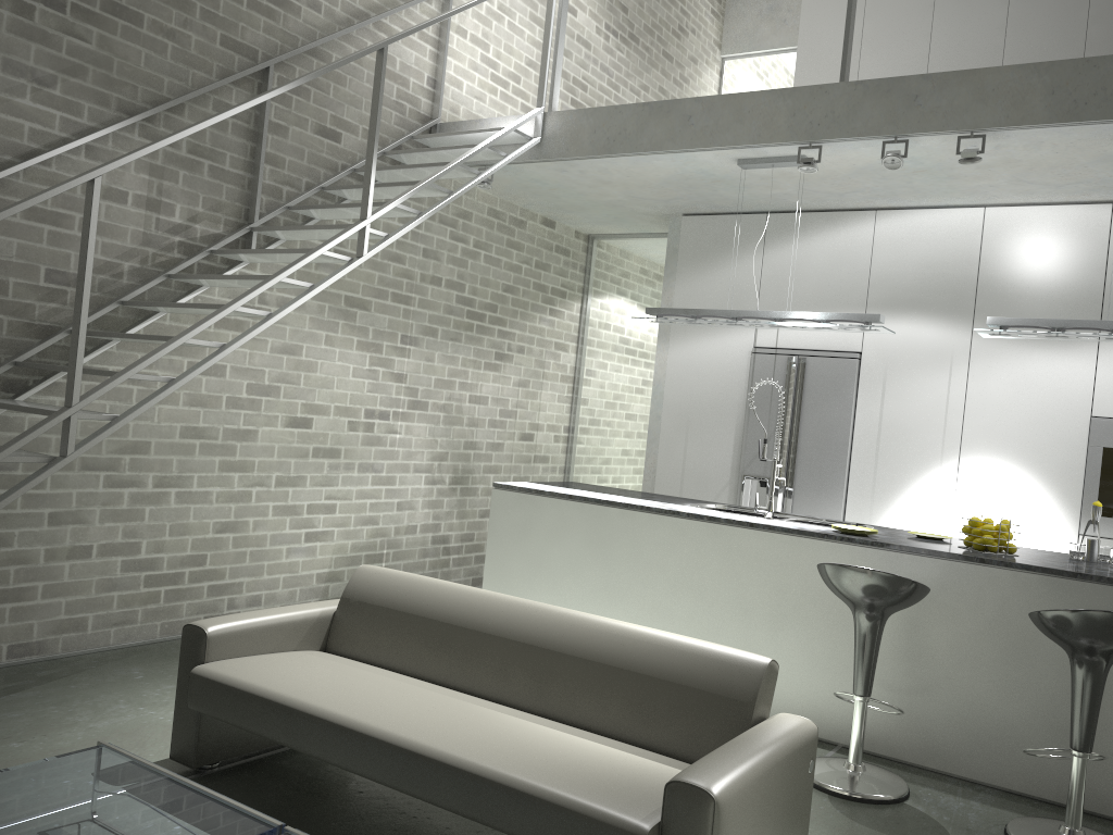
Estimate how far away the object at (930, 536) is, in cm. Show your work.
Edges: (910, 533), (950, 537)
Actual size ≈ 20.9 cm
Size in pixels = √((950 − 910)² + (537 − 533)²) = 40 px
Focal length ≈ 960 px
Depth = focal length × actual size ÷ size in pixels = 960 × 20.9 ÷ 40 = 501.6 cm
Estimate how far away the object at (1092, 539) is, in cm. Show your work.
Edges: (1096, 500), (1088, 562)
Actual size ≈ 29.0 cm
Size in pixels = √((1096 − 1088)² + (562 − 500)²) = 63 px
Depth = focal length × actual size ÷ size in pixels = 960 × 29.0 ÷ 63 = 441.9 cm
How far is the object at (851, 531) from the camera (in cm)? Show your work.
Edges: (832, 529), (877, 532)
Actual size ≈ 21.8 cm
Size in pixels = √((877 − 832)² + (532 − 529)²) = 45 px
Depth = focal length × actual size ÷ size in pixels = 960 × 21.8 ÷ 45 = 465.1 cm
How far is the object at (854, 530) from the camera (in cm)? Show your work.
Edges: (831, 527), (877, 532)
Actual size ≈ 22.2 cm
Size in pixels = √((877 − 831)² + (532 − 527)²) = 46 px
Depth = focal length × actual size ÷ size in pixels = 960 × 22.2 ÷ 46 = 463.3 cm
